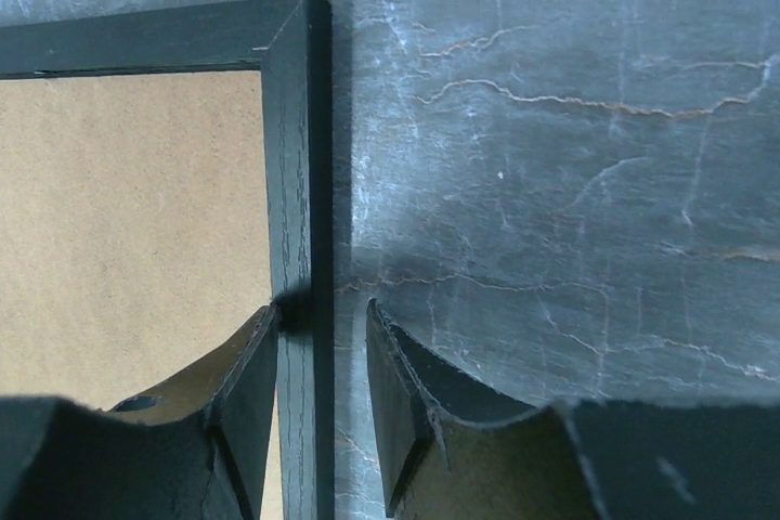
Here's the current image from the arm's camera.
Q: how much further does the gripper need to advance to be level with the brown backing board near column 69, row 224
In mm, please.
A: I'd say 49 mm.
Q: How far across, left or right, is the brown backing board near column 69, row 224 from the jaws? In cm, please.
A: Maybe 10.2 cm to the left.
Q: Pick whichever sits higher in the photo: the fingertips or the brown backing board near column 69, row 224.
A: The brown backing board near column 69, row 224 is higher in the photo.
